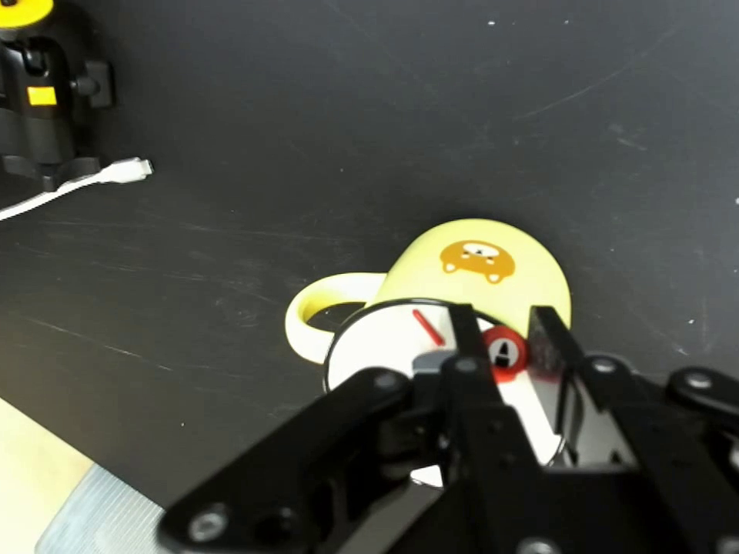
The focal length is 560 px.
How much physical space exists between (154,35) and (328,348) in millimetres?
177

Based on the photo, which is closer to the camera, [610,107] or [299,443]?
[299,443]

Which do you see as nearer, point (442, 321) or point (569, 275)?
point (442, 321)

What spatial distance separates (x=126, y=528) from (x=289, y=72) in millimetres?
442

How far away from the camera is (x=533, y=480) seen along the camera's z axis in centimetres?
8.2

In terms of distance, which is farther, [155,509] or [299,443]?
[155,509]

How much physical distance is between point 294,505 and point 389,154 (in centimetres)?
19.9

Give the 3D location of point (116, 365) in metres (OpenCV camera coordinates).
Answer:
(-0.184, 0.064, 0.424)

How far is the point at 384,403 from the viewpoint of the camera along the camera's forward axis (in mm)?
113

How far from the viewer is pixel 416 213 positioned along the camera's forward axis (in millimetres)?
273

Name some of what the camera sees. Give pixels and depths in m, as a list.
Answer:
- yellow mug [424,279]: 0.210 m
- red marker [506,355]: 0.171 m

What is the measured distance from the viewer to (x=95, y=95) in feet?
0.96

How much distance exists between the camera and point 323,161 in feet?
0.91

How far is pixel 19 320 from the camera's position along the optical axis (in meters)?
0.44

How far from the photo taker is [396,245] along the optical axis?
286 mm

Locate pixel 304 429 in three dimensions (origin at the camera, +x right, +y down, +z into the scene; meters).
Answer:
(-0.012, 0.028, 0.105)

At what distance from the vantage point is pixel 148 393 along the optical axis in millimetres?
428

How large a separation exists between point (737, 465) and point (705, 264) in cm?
15.2
